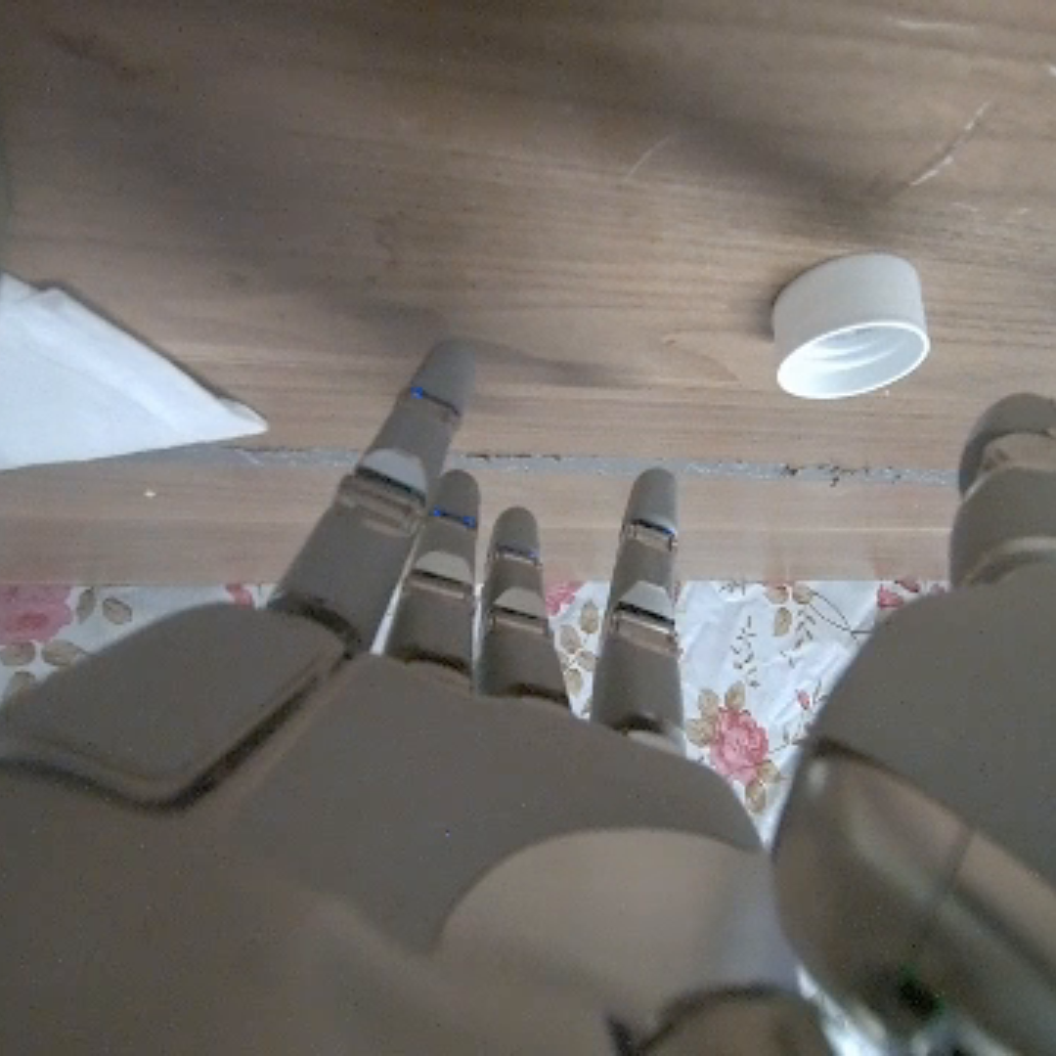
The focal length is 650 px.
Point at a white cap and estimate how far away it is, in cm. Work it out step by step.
Pixel: (849, 309)
Opposite edges: (837, 260), (858, 394)
Apparent span = √((858 - 837)² + (394 - 260)²) = 136 px
Physical span ≈ 3.5 cm
Depth = focal length × physical span / apparent span = 650 × 3.5 / 136 = 16.7 cm
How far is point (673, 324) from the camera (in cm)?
18.1
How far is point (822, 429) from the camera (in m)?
0.257
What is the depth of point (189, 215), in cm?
13.4
